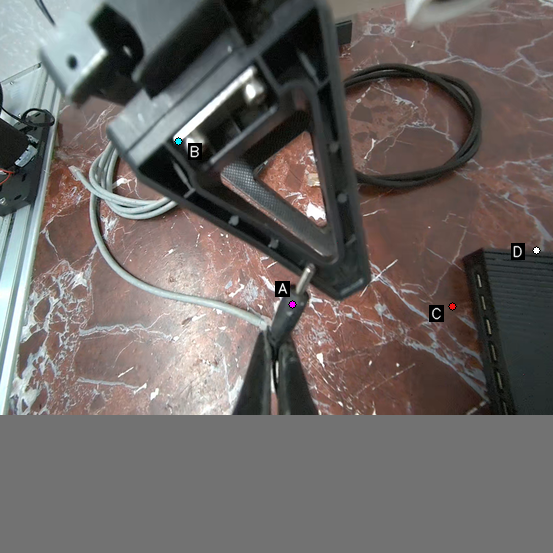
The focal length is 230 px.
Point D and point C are 79 mm apart.
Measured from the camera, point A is 81 mm away.
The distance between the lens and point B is 65 mm.
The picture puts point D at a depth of 186 mm.
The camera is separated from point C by 181 mm.
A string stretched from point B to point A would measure 61 mm.
